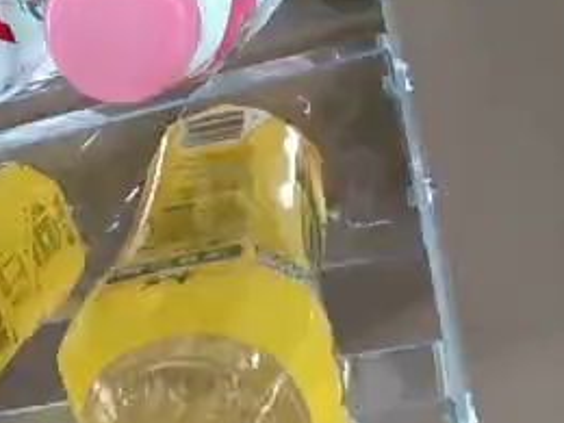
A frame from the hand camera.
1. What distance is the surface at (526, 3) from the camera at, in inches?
15.6 inches or so.
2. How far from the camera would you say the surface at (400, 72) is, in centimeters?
Roughly 39.7 centimeters from the viewpoint.
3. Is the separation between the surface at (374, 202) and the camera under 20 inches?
Yes.
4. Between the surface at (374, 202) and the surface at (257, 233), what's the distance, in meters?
Looks like 0.226 meters.
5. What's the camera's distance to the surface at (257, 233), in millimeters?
About 216 millimeters.
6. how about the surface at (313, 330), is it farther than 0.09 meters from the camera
Yes.
